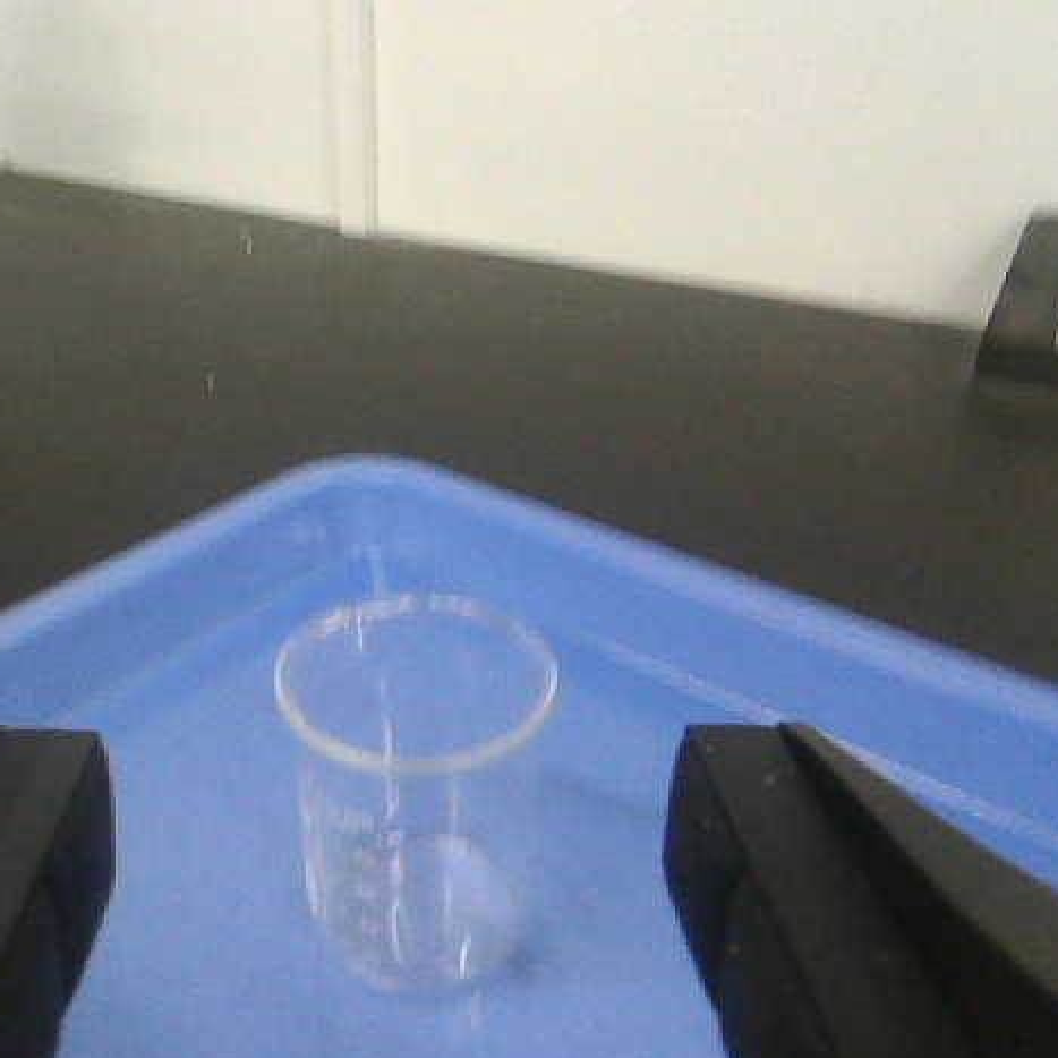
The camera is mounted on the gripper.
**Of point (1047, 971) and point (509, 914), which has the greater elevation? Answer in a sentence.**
The one that's higher is point (1047, 971).

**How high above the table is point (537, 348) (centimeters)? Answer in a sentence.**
Measured up from the table, point (537, 348) is at 0.0 cm.

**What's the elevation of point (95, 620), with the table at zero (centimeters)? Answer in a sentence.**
Relative to the table, the height of point (95, 620) is 3.5 cm.

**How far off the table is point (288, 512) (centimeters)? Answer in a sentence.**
Relative to the table, the height of point (288, 512) is 3.5 cm.

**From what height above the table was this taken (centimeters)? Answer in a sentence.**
The lens's height over the table is 22.1 cm.

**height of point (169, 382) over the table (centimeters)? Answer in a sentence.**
Measured up from the table, point (169, 382) is at 0.0 cm.

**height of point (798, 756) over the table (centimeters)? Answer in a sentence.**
Measured up from the table, point (798, 756) is at 15.1 cm.

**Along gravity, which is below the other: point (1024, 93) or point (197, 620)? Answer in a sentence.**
The one that's lower is point (197, 620).

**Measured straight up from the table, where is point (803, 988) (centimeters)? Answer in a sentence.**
Point (803, 988) is 15.4 cm above the table.

